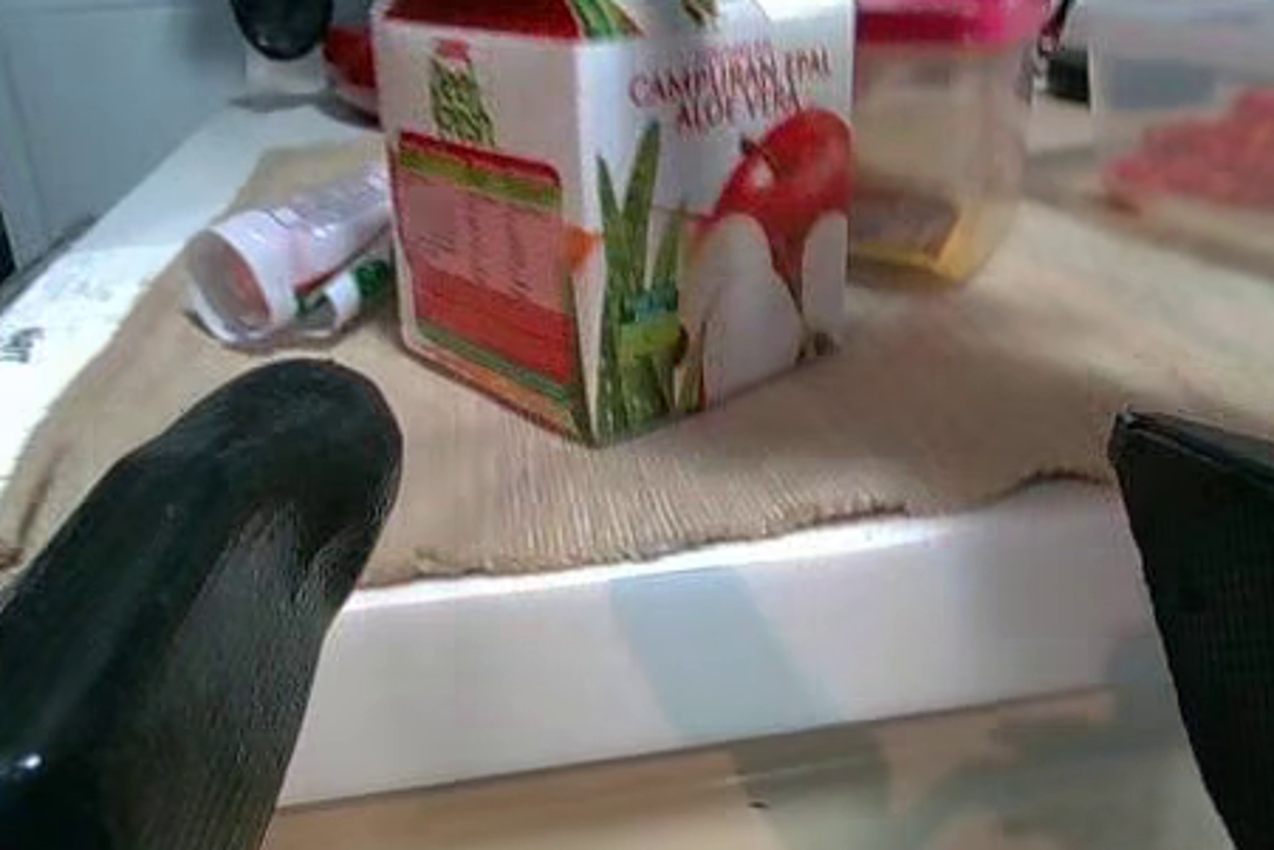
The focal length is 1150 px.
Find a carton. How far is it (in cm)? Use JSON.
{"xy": [611, 151], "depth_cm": 18.9}
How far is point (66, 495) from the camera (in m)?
0.187
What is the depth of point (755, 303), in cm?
21.9
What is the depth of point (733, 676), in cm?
17.9
